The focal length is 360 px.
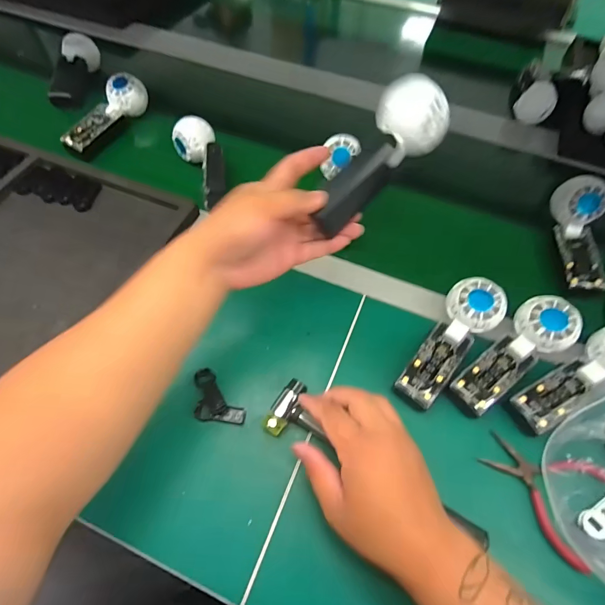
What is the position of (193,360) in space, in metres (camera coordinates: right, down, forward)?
(-0.126, 0.067, 0.418)

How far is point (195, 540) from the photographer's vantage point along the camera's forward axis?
1.125ft

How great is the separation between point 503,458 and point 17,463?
42.2 centimetres

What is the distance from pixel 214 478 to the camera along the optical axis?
369mm

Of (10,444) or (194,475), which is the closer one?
(10,444)

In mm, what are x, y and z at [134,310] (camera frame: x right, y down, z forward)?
(-137, 6, 296)

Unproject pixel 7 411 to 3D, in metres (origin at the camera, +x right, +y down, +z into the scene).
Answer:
(-0.200, 0.074, 0.245)

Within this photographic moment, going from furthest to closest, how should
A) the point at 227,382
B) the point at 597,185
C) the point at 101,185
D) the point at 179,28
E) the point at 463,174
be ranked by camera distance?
the point at 179,28 > the point at 463,174 > the point at 101,185 > the point at 597,185 > the point at 227,382

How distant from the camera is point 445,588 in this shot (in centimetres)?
25.1

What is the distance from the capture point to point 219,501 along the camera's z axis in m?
0.361

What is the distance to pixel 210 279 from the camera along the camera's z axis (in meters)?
0.325

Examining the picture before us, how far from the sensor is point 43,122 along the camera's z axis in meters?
0.905

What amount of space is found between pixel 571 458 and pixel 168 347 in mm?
415

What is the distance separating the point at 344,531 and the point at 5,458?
24.2cm

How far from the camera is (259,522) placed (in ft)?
1.146

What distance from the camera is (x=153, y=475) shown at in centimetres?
36.2

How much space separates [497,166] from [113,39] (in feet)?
2.860

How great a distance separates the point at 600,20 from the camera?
102.4cm

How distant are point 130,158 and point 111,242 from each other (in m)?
0.266

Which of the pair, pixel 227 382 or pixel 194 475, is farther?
pixel 227 382

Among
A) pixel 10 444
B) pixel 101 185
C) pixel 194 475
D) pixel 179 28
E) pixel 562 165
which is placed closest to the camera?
pixel 10 444

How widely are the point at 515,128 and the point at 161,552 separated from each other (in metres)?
0.870

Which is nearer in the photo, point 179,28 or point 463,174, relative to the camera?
point 463,174
